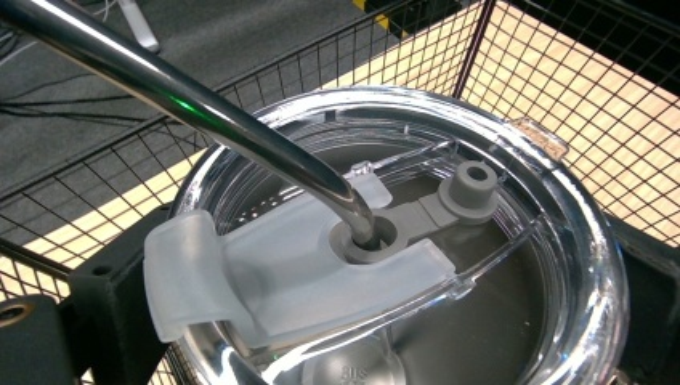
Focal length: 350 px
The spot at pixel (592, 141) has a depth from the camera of 39.3 cm.
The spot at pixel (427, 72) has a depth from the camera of 40.7 cm.
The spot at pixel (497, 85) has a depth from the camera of 44.0 cm.
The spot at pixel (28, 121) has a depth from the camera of 118.0 cm.
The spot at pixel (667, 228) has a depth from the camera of 32.5 cm.
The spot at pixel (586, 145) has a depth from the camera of 39.3 cm.
